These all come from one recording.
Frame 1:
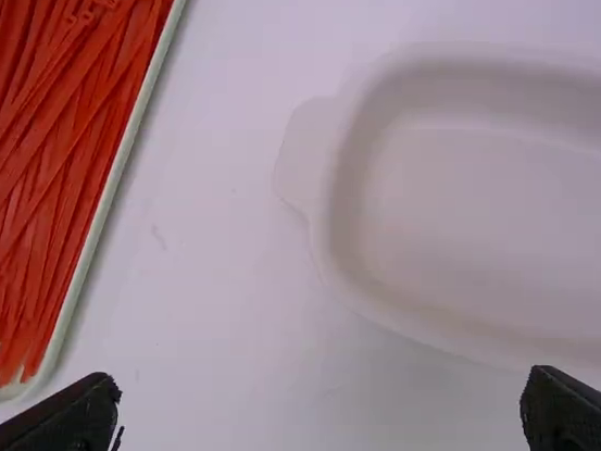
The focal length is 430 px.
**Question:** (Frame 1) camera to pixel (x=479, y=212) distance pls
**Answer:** about 0.229 m

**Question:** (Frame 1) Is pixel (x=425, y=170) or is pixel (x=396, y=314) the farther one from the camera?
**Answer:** pixel (x=425, y=170)

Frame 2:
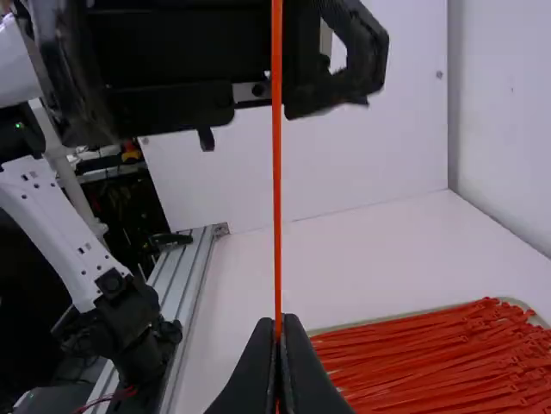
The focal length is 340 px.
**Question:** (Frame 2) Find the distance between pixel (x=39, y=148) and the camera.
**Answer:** about 0.401 m

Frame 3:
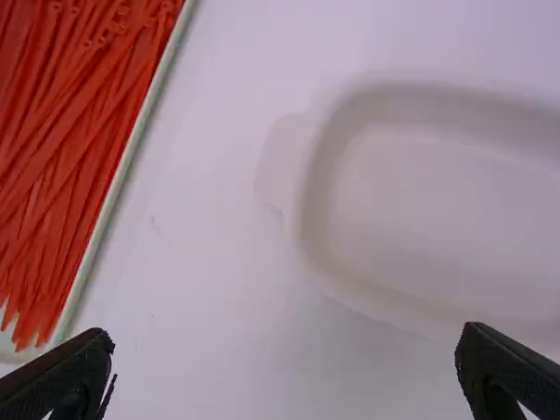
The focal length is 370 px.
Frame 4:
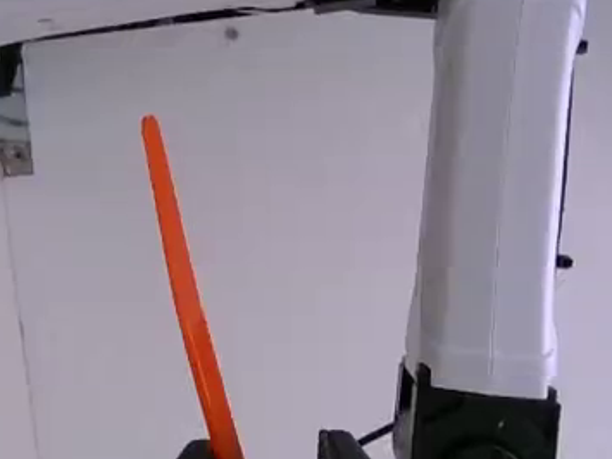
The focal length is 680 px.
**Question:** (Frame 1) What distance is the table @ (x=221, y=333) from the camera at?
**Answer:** about 0.244 m

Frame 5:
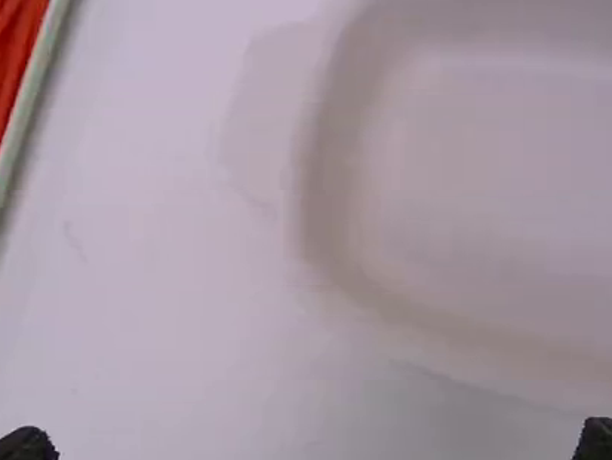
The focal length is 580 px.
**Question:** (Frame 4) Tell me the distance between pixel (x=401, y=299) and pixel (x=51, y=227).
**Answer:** about 0.429 m

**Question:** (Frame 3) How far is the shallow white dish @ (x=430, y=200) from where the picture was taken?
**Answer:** about 0.235 m

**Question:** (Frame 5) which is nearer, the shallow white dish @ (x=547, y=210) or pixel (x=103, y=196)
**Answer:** the shallow white dish @ (x=547, y=210)

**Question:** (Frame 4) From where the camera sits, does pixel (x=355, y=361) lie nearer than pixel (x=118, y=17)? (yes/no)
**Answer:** no

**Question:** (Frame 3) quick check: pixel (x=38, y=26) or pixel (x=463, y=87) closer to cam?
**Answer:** pixel (x=463, y=87)

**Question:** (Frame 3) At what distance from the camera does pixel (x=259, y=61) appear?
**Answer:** about 0.280 m

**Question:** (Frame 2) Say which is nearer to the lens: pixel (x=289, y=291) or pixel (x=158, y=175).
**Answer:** pixel (x=289, y=291)

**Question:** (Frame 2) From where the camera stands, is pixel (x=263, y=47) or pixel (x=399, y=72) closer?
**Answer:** pixel (x=263, y=47)

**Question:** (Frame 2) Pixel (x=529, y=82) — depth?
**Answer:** about 0.611 m

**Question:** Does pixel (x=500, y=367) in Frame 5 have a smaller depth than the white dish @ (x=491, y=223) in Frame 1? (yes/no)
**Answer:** yes

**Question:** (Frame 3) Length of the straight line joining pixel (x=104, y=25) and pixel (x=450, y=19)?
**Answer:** about 0.267 m

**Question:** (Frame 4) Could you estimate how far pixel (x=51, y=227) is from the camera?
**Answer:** about 0.802 m

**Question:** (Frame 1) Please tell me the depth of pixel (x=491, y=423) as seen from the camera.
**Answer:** about 0.208 m

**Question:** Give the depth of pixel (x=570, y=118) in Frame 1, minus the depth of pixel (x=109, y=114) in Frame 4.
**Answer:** -0.580 m

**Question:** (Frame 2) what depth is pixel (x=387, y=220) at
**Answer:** about 0.836 m

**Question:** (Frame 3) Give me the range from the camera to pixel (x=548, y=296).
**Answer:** about 0.211 m

